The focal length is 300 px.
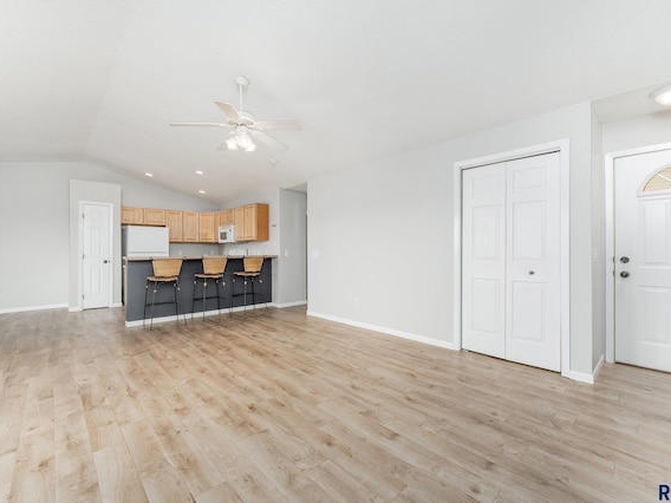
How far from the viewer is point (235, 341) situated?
13.0 feet

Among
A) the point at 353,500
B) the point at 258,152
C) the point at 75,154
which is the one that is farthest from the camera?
the point at 75,154

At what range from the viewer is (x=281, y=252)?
6505 millimetres

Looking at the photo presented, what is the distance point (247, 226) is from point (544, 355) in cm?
595

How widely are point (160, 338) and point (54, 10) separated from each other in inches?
142

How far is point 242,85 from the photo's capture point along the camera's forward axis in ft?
10.4

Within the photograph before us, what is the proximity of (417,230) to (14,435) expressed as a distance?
13.4ft

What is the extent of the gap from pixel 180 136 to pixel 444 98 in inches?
158

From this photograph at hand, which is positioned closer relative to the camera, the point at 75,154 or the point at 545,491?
the point at 545,491

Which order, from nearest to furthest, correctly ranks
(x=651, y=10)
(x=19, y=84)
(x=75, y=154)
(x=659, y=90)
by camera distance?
1. (x=651, y=10)
2. (x=659, y=90)
3. (x=19, y=84)
4. (x=75, y=154)

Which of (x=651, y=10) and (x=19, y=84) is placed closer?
(x=651, y=10)

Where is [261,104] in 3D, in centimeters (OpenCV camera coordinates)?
(-87, -173, 350)

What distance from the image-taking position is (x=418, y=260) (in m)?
3.98

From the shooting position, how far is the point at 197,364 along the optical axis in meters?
3.19

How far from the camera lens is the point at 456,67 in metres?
2.53

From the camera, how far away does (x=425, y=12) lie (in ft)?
6.82

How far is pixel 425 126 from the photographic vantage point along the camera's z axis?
3.45 metres

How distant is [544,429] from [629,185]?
107 inches

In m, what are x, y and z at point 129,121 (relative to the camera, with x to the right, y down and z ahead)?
(-3.13, -1.98, 4.48)

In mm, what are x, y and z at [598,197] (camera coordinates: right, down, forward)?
(2682, -549, 3067)

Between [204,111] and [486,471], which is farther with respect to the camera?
[204,111]

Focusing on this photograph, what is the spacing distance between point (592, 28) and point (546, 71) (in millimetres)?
399

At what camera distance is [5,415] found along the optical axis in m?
2.17
